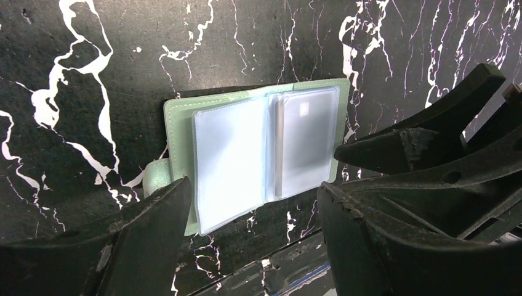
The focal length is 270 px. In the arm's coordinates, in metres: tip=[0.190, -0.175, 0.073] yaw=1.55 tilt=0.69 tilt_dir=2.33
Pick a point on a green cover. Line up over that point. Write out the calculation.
Green cover: pixel (165, 169)
Spot straight below the gripper: (222, 155)
Error right in the picture: about -0.036 m
Error up in the picture: about -0.009 m
Picture right, in the arm's axes = (cos(yaw), sin(yaw)) = (cos(1.55), sin(1.55)) = (0.021, 1.000)
Picture up, in the arm's axes = (-sin(yaw), cos(yaw)) = (-1.000, 0.021)
Move = error right * picture right + error up * picture up = -0.036 * (0.021, 1.000) + (-0.009) * (-1.000, 0.021) = (0.008, -0.036) m
New position = tip + move = (0.190, -0.175) + (0.008, -0.036) = (0.198, -0.211) m
Length of the move = sqrt(0.008^2 + (-0.036)^2) = 0.037 m
Already lined up (within 0.02 m)? 0.037 >= 0.02, so no
